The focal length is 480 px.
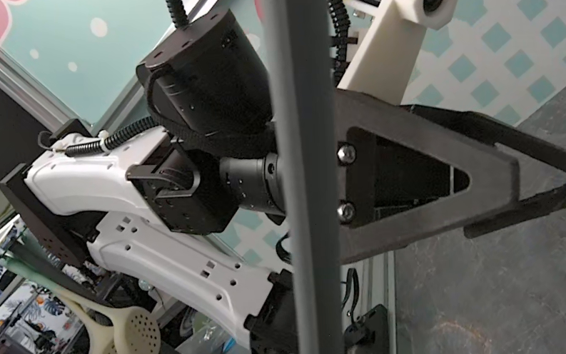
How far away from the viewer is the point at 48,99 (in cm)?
83.0

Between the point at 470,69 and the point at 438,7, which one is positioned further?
the point at 470,69

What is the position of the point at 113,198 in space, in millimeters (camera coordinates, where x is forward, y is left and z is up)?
(419, 139, -13)

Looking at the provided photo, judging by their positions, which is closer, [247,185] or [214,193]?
[247,185]

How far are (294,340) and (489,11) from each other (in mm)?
470

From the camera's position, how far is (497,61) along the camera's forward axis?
0.641m

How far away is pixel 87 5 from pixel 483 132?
2.354ft

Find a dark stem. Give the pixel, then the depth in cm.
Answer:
(302, 154), 5.6 cm

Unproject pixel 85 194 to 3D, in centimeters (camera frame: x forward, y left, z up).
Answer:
(44.2, 17.1, -1.1)

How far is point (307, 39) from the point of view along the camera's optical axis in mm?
48

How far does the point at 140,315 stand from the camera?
0.930m

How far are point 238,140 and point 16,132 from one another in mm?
789

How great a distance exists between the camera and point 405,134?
175 millimetres

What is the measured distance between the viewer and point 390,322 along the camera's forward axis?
0.587 metres

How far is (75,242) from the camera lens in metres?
0.504

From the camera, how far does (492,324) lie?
449 millimetres

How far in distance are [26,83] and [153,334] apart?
0.468 meters

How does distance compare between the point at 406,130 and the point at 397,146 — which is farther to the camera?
the point at 397,146
